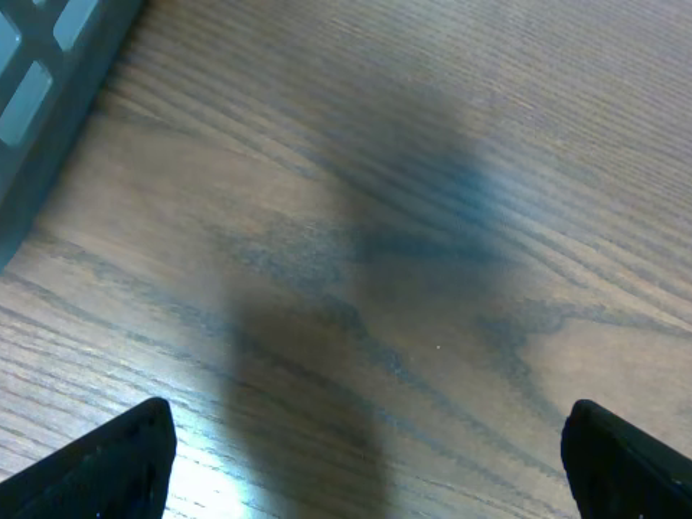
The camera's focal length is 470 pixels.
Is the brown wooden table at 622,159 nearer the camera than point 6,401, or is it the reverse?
point 6,401
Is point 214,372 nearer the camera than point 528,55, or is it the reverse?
point 214,372
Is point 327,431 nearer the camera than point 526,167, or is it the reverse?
point 327,431
